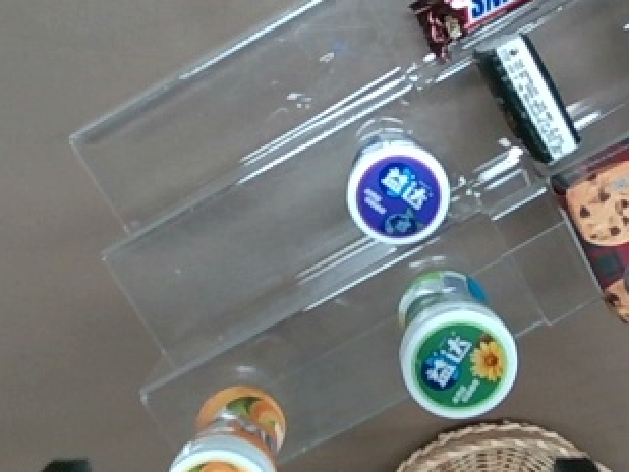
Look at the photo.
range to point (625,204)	408 mm
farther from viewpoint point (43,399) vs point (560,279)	Point (43,399)
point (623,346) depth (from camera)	592 mm
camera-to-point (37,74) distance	577 mm
